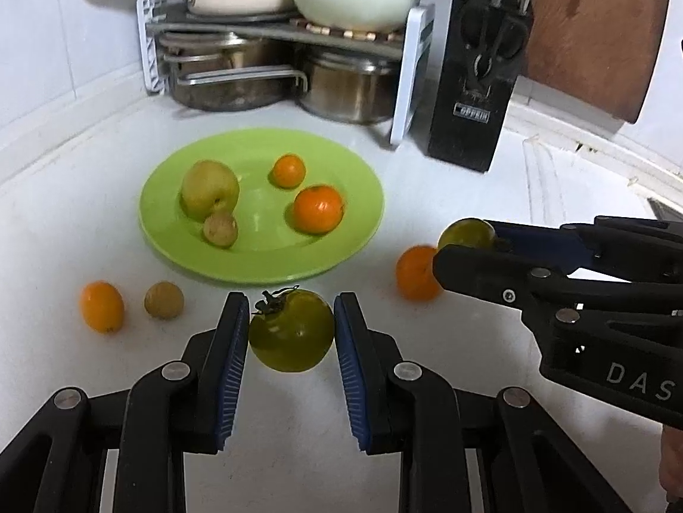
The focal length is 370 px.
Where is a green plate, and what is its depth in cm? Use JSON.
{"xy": [170, 246], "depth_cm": 26.8}
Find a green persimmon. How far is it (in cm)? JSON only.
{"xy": [291, 339], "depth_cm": 11.0}
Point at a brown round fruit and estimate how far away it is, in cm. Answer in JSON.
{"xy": [164, 300], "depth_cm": 22.9}
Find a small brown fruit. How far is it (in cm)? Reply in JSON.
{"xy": [219, 229], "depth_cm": 27.2}
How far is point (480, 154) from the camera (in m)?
0.384
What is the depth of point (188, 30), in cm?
43.2
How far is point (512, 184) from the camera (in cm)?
38.5
